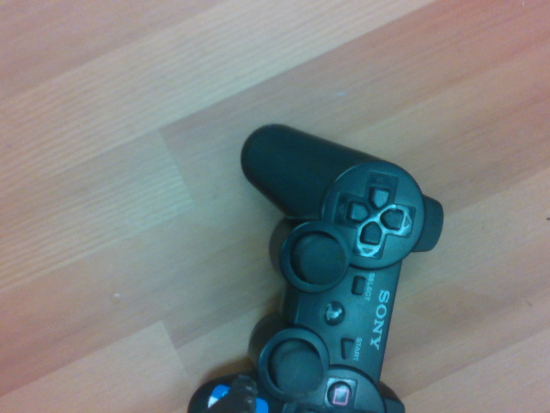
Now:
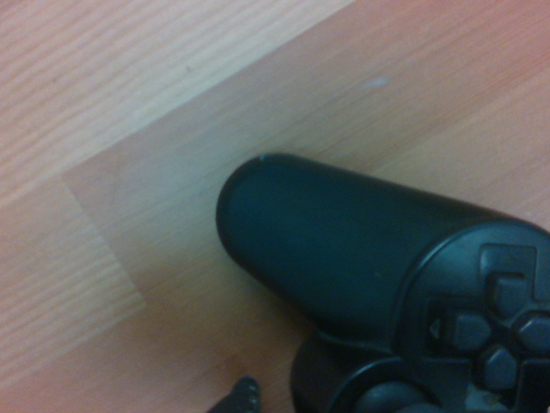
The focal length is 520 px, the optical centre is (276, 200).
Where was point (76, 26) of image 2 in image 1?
[177, 49]
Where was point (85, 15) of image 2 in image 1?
[182, 43]
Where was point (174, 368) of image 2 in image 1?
[207, 245]
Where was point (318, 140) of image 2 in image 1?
[303, 123]
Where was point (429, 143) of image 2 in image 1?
[366, 131]
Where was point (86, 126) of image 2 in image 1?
[175, 103]
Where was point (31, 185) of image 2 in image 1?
[142, 131]
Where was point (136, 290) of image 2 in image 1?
[191, 197]
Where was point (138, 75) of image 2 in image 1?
[207, 78]
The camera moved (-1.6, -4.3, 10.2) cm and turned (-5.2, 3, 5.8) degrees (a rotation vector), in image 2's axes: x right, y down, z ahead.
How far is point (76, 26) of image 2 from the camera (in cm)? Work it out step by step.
Same point in image 1: (177, 49)
Lens distortion: small
With the camera's turn undone = (177, 49) rotated by (5.2, -3, -5.8) degrees = (127, 7)
Parallax in x = 127 - 76 = 51 px
Pixels from centre = 127 - 276 = -149 px
Depth = (focal length * move right - pixels from centre * move ahead) / parallax = (520 * (-1.6) - (-149) * 10.2) / 51 = (-832 - (-1519.8)) / 51 = 687.8 / 51 = 13.5 cm
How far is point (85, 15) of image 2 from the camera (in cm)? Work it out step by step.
Same point in image 1: (182, 43)
Lens distortion: small
With the camera's turn undone = (182, 43) rotated by (5.2, -3, -5.8) degrees = (132, 0)
Parallax in x = 132 - 85 = 47 px
Pixels from centre = 132 - 276 = -144 px
Depth = (focal length * move right - pixels from centre * move ahead) / parallax = (520 * (-1.6) - (-144) * 10.2) / 47 = (-832 - (-1468.8)) / 47 = 636.8 / 47 = 13.5 cm
